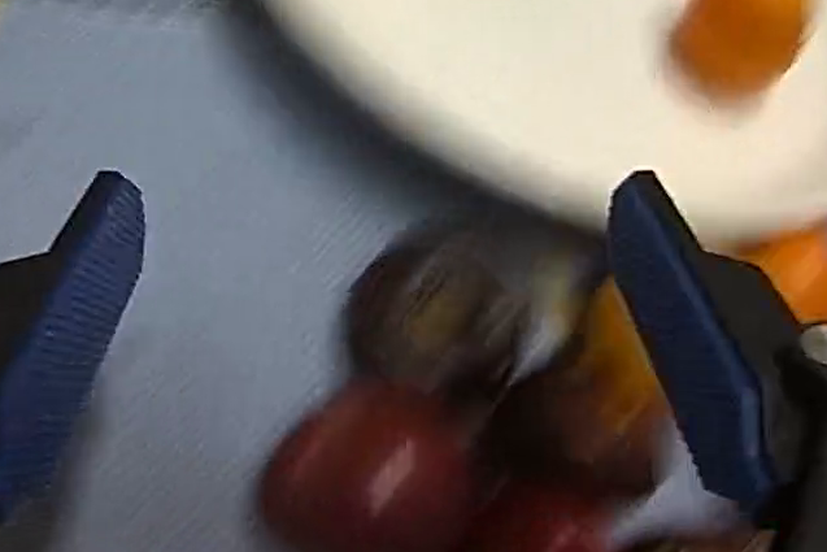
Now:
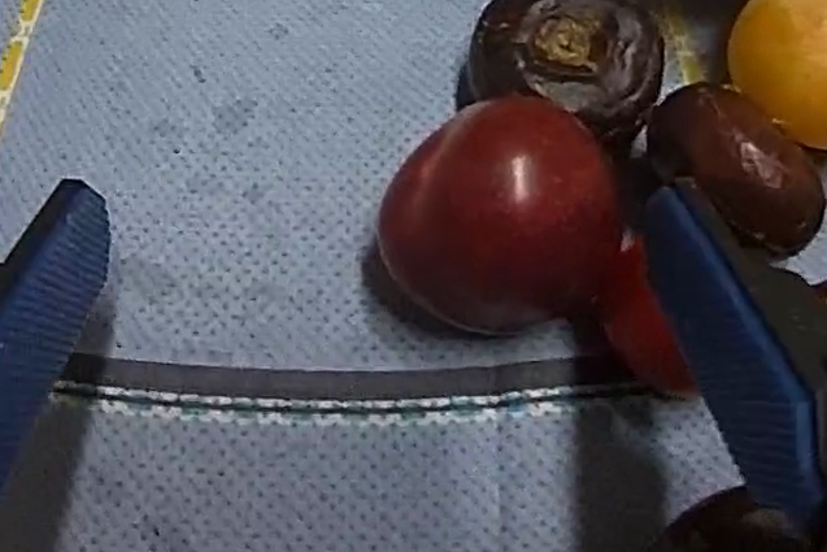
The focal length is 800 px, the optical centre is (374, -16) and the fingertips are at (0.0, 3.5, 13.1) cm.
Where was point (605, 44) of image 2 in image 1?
[471, 326]
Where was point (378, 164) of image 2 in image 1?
[250, 414]
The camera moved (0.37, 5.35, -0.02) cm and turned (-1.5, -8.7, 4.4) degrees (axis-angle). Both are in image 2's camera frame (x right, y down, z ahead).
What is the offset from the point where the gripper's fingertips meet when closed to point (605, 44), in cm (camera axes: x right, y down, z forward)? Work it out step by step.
Match in image 1: (471, 326)
Lens distortion: too large to triangulate
Estimated depth ≈ 15.5 cm
Right of the camera = (x - centre x) · depth / focal length = (605 - 374) · 15.5 / 800 = 4.5 cm
Down from the camera = (y - centre y) · depth / focal length = (44 - (-16)) · 15.5 / 800 = 1.2 cm
From the fingertips = (right, down, depth) - fingertips = (4.5, 1.2, 15.5) - (0.0, 3.5, 13.1) = (4.5, -2.3, 2.4) cm
Between the fingers? no
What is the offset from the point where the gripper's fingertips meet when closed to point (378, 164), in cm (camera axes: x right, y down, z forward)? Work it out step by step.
Match in image 1: (250, 414)
Lens distortion: too large to triangulate
Estimated depth ≈ 16.0 cm
Right of the camera = (x - centre x) · depth / focal length = (378 - 374) · 16.0 / 800 = 0.1 cm
Down from the camera = (y - centre y) · depth / focal length = (164 - (-16)) · 16.0 / 800 = 3.6 cm
From the fingertips = (right, down, depth) - fingertips = (0.1, 3.6, 16.0) - (0.0, 3.5, 13.1) = (0.1, 0.1, 2.9) cm
Between the fingers? no
